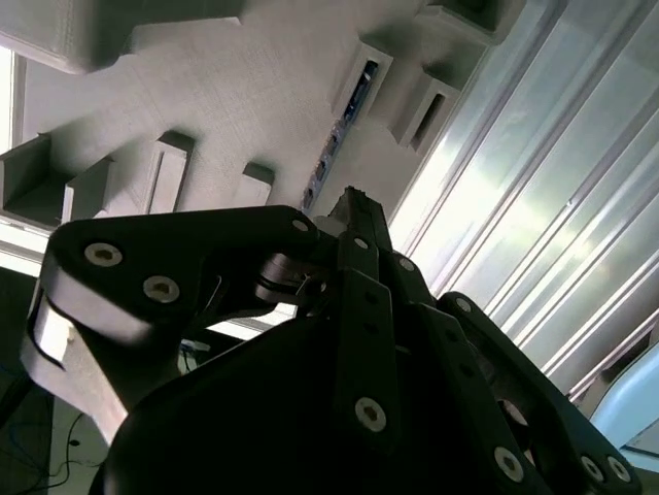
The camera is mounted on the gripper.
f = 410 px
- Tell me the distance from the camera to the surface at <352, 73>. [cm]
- About 18.6 centimeters.
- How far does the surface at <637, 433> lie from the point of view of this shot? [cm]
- About 30.8 centimeters.
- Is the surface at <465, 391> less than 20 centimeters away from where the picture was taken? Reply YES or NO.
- YES.
